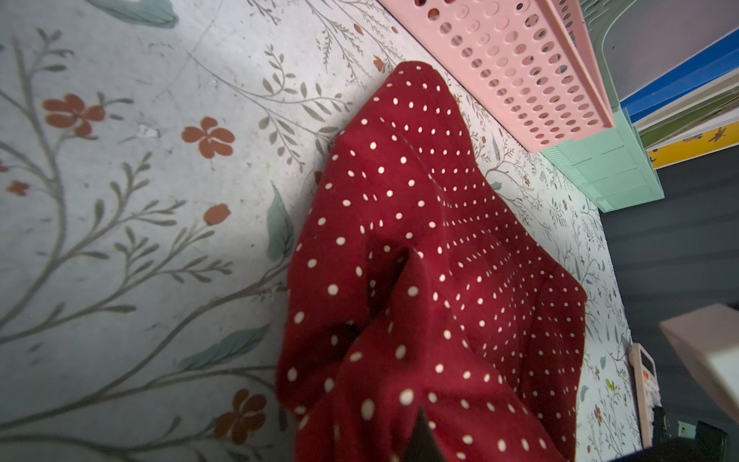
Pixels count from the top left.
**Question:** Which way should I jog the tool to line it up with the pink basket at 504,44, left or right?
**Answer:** right

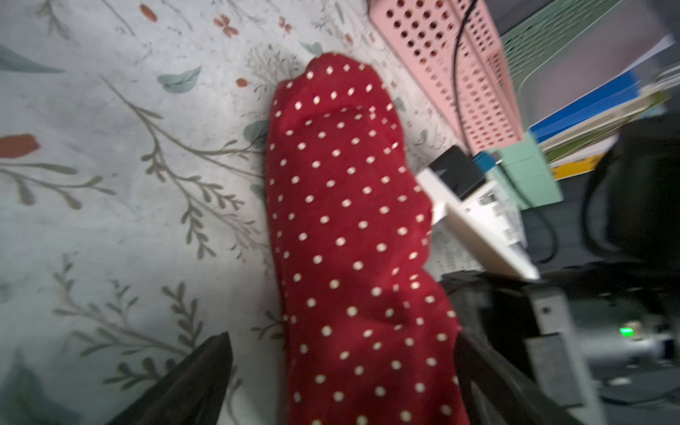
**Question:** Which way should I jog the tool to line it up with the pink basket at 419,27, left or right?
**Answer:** right

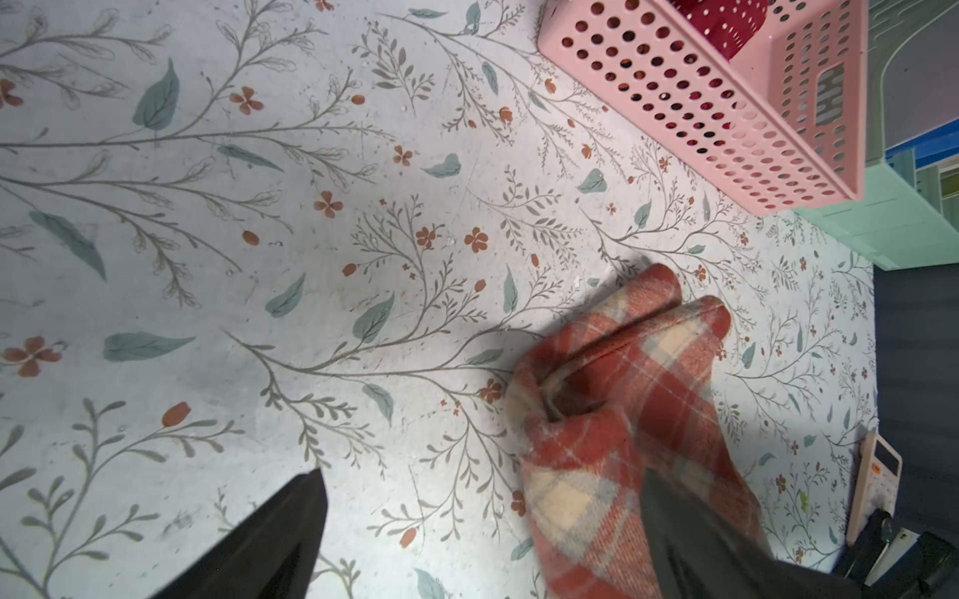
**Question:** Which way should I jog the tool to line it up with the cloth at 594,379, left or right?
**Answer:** right

